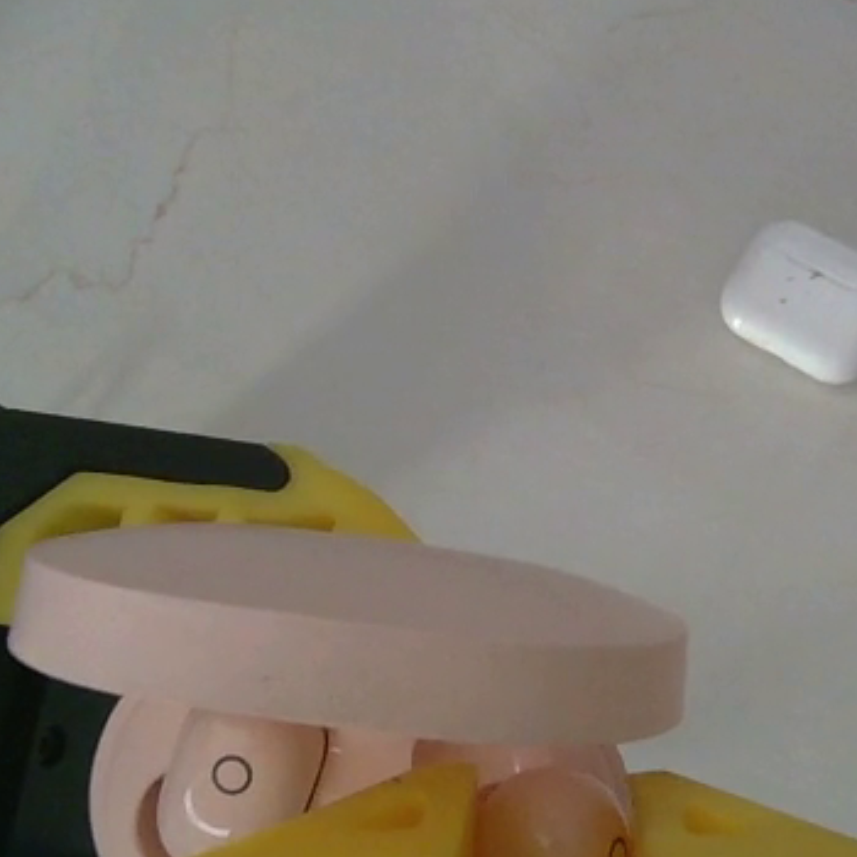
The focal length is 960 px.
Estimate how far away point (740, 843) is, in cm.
7.4
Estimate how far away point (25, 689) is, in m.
0.142
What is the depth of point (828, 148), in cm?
35.0
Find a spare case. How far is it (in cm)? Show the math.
Pixel: (814, 299)
Edge pixels: (782, 359), (846, 246)
Size in the image = sqrt((846 - 782)^2 + (359 - 246)^2) = 130 px
Actual size ≈ 4.3 cm
Distance = focal length * actual size / size in the image = 960 * 4.3 / 130 = 31.8 cm
